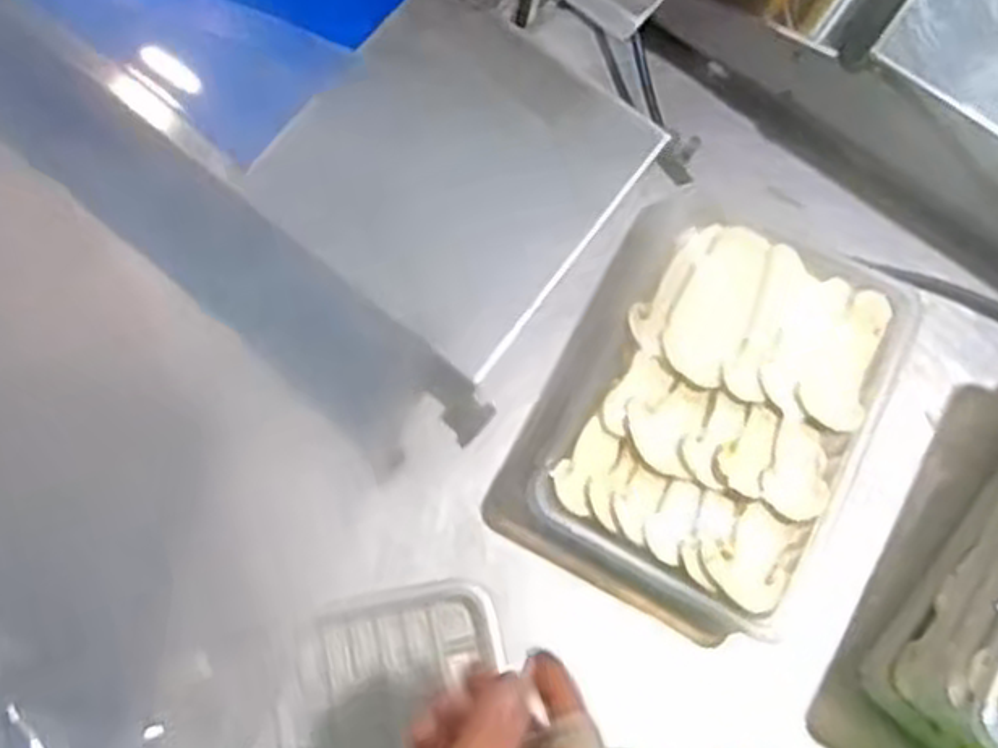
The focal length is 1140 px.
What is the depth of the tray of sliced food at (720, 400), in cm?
61.2
